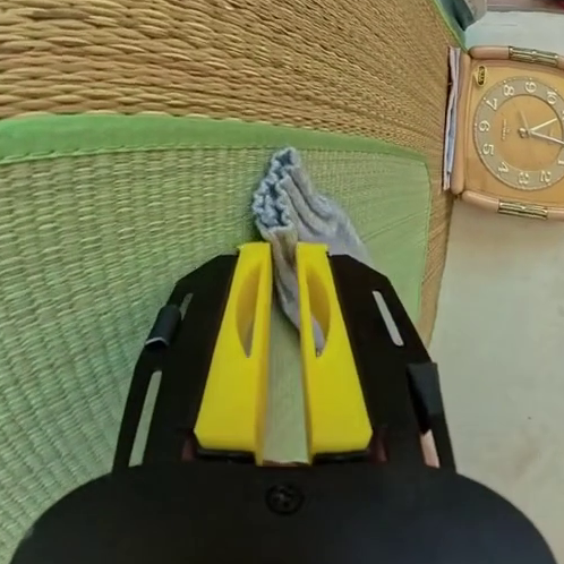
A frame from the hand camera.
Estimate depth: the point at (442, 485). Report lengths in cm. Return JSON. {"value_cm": 4.9}
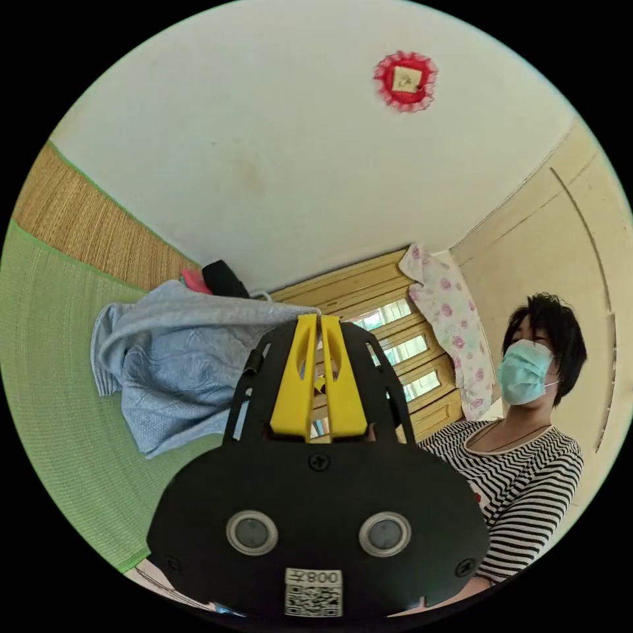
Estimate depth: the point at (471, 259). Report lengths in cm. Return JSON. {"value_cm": 155.9}
